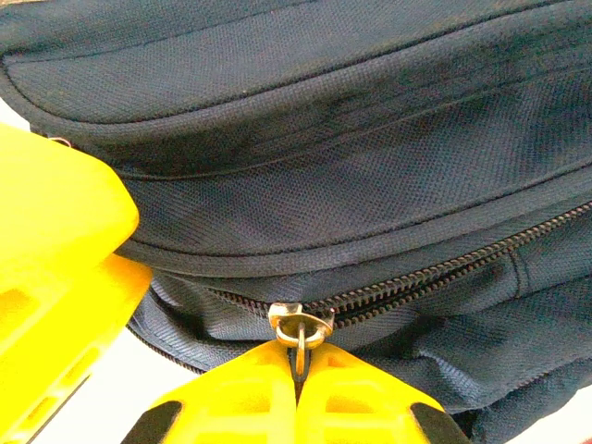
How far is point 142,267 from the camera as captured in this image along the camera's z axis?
96mm

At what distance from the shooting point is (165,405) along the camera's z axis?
6.2 centimetres

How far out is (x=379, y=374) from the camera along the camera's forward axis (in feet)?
0.24

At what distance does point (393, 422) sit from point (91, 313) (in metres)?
0.07

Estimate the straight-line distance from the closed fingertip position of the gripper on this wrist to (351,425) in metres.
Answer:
0.04

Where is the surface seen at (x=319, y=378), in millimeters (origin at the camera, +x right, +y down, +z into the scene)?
(5, 30, 72)

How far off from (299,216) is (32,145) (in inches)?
2.26

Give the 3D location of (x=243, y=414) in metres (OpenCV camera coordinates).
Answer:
(-0.009, 0.032, 0.060)

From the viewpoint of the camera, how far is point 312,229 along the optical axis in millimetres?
92

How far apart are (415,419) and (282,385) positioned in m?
0.02

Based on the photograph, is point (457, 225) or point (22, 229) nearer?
point (22, 229)

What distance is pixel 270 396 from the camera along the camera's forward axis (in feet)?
0.22

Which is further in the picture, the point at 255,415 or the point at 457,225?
the point at 457,225

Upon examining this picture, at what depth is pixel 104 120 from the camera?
83 mm

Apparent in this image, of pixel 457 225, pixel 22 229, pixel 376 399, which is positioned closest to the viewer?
pixel 22 229

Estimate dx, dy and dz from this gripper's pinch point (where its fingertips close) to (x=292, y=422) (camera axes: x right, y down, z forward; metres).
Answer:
(-0.001, -0.004, -0.035)

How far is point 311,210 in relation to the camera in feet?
0.31

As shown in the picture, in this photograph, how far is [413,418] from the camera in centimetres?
5.9

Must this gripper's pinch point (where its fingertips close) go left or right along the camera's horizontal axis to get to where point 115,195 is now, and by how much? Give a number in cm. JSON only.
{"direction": "left", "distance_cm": 3.2}

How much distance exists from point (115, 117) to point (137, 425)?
6.4 centimetres

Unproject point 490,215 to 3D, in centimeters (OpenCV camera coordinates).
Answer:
(4.8, -0.2, 8.8)

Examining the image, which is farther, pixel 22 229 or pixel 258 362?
pixel 258 362

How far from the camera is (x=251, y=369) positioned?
76 millimetres

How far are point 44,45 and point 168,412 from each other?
0.09 meters

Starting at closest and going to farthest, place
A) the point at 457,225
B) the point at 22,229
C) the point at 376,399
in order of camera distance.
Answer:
the point at 22,229 < the point at 376,399 < the point at 457,225
